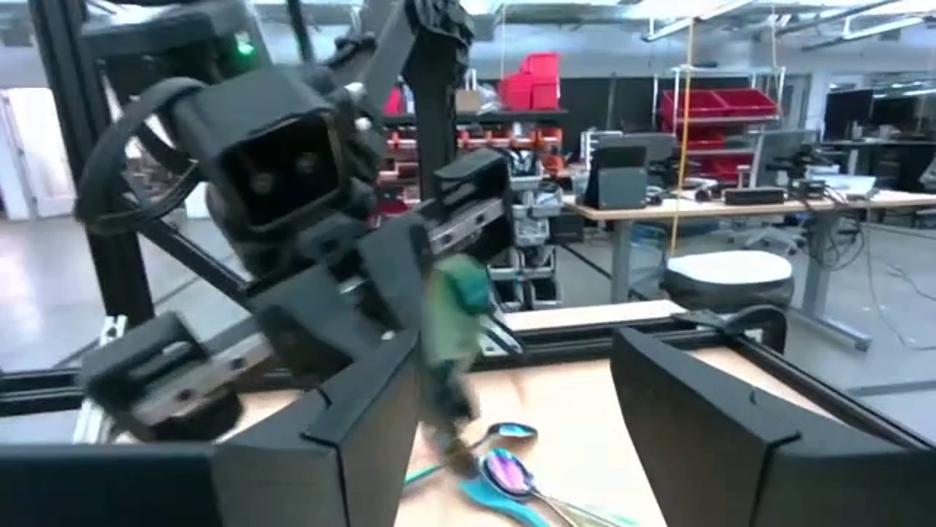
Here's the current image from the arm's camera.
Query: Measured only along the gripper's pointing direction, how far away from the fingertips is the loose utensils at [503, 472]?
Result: That'd be 21.2 cm.
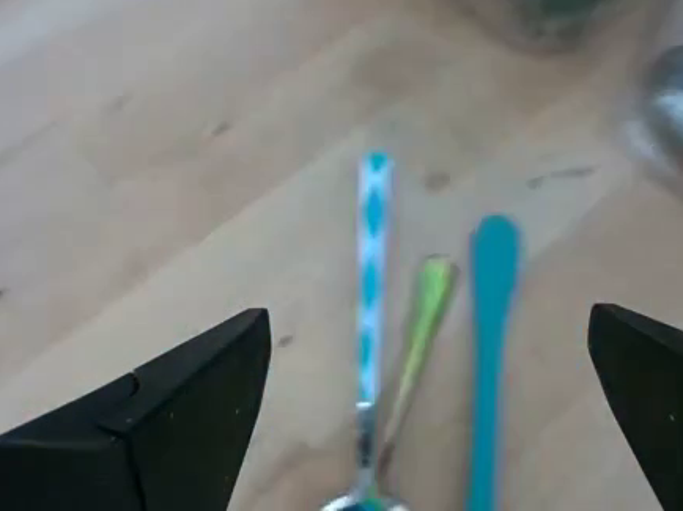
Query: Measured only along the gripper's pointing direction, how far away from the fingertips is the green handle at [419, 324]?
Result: That'd be 7.2 cm.
